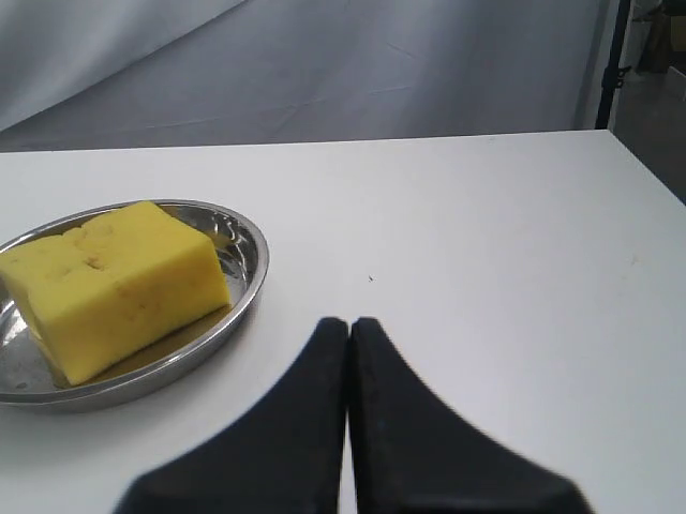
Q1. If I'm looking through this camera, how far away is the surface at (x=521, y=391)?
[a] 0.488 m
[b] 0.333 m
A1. [b] 0.333 m

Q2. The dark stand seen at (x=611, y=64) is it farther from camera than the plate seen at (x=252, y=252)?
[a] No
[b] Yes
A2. [b] Yes

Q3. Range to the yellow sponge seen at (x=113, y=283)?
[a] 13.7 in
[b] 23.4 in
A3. [a] 13.7 in

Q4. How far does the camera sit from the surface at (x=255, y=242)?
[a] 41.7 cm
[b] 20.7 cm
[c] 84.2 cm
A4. [a] 41.7 cm

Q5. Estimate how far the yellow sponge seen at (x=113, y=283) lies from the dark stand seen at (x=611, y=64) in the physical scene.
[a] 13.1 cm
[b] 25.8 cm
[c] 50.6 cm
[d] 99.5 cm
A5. [d] 99.5 cm

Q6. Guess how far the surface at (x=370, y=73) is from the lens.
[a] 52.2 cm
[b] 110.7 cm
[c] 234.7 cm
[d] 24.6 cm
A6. [b] 110.7 cm

